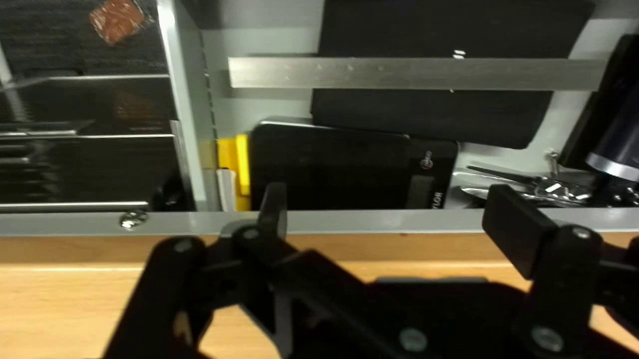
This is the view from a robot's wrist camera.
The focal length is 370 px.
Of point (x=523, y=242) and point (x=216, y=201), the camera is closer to point (x=523, y=242).
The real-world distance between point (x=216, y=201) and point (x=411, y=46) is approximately 241 mm.
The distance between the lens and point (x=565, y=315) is 73 mm.
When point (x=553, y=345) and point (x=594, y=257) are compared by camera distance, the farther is point (x=594, y=257).
